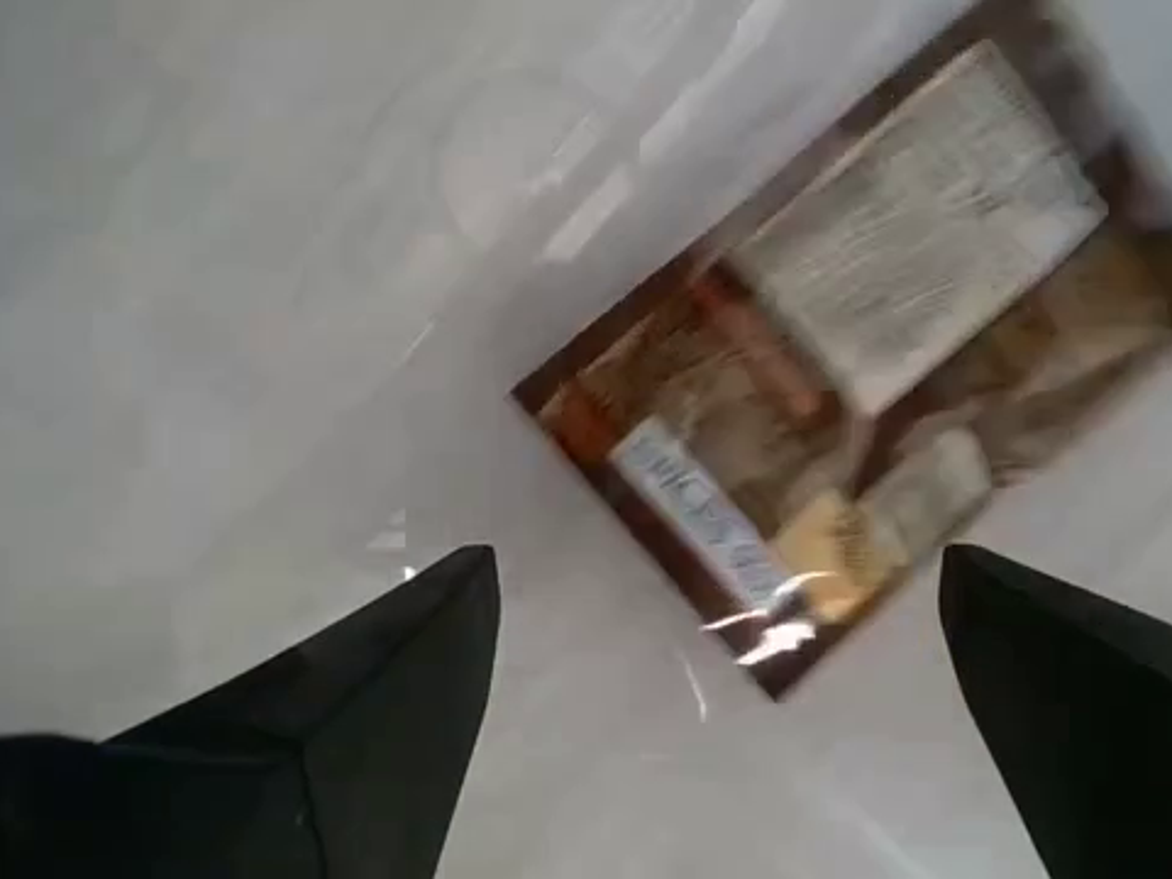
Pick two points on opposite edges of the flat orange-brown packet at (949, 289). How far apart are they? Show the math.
Physical size ≈ 12.4 cm
Edge pixels: (642, 545), (1127, 142)
Size in the image = √((1127 − 642)² + (545 − 142)²) = 631 px
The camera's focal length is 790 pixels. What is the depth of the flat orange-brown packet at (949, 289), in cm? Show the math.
Distance from the camera = focal length × physical size ÷ size in the image = 790 × 12.4 ÷ 631 = 15.5 cm
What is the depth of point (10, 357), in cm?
13.8
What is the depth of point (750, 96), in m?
0.146
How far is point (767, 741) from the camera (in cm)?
16.3
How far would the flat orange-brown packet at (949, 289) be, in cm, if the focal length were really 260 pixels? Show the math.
Distance from the camera = focal length × physical size ÷ size in the image = 260 × 12.4 ÷ 631 = 5.1 cm
